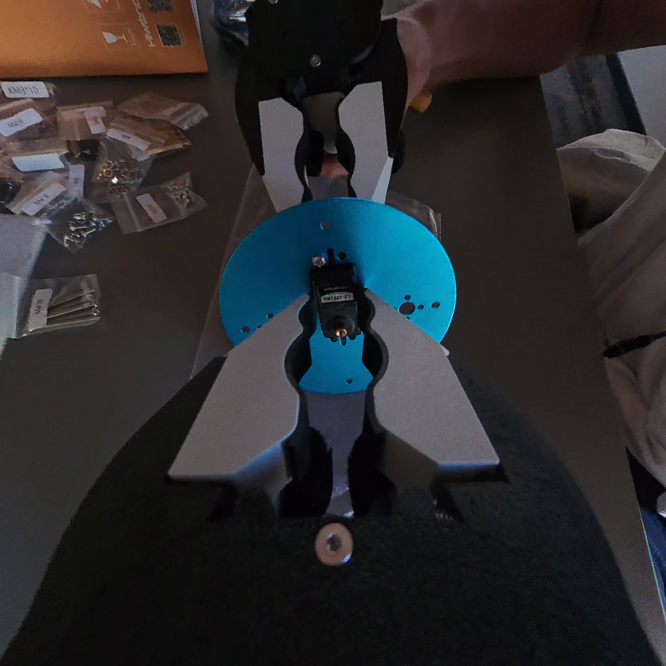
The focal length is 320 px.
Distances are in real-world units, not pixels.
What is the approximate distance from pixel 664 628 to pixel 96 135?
0.530 meters

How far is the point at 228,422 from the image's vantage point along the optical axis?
0.247ft

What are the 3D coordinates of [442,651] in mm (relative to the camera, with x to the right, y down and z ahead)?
(14, 40, 41)

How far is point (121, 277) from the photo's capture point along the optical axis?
23.1cm

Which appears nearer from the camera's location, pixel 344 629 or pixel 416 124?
pixel 344 629

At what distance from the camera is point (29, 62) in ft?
0.846

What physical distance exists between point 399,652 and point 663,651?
0.308 m

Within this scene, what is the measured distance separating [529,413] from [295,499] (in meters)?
0.182

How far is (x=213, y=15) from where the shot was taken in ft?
0.932

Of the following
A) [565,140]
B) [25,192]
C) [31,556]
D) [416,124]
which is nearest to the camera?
[31,556]

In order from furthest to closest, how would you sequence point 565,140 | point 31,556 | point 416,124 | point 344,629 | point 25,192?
point 565,140 → point 416,124 → point 25,192 → point 31,556 → point 344,629

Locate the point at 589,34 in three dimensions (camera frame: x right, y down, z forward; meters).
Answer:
(0.264, -0.307, 0.310)

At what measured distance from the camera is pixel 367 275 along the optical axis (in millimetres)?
148

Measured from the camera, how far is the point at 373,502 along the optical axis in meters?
0.209

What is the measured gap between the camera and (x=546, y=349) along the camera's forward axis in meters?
0.257

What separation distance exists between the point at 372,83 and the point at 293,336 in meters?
0.153

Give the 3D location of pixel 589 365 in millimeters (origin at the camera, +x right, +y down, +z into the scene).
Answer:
(212, 26, 258)

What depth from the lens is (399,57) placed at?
16.3cm

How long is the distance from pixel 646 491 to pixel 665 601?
4.04 inches

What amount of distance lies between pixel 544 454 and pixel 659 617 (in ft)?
0.904

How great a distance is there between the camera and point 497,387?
0.795ft

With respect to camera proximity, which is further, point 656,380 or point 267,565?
point 656,380
